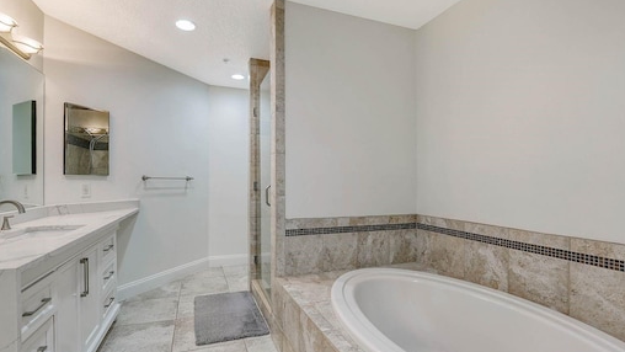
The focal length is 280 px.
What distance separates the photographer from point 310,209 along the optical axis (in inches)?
74.5

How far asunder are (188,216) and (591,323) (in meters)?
3.16

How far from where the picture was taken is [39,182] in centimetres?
193

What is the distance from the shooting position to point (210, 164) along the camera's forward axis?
328 centimetres

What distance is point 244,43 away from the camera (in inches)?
91.8

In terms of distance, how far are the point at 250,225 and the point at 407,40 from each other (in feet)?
6.98

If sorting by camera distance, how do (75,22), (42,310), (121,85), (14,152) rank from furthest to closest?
(121,85) → (75,22) → (14,152) → (42,310)

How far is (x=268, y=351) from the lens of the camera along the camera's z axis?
178 centimetres

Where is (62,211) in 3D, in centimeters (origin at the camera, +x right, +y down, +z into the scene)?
(-199, 28, 202)

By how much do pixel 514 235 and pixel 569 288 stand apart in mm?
306

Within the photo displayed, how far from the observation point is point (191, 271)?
3.06 meters

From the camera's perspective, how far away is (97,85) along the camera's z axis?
229cm

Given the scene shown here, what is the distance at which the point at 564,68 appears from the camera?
54.8 inches

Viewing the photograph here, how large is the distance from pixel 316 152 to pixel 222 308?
1.59m

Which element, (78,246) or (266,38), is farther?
(266,38)

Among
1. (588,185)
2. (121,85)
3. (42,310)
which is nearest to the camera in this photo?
(42,310)

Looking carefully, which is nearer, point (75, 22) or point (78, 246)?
point (78, 246)

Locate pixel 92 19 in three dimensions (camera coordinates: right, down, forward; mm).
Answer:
(-1690, -1200, 1988)

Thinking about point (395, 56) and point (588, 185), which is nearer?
point (588, 185)

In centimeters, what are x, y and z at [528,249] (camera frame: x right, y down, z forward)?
(111, 38, 153)

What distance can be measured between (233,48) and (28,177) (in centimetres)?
183

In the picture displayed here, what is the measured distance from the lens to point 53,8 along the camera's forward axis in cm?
189

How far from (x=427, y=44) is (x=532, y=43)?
0.74 meters
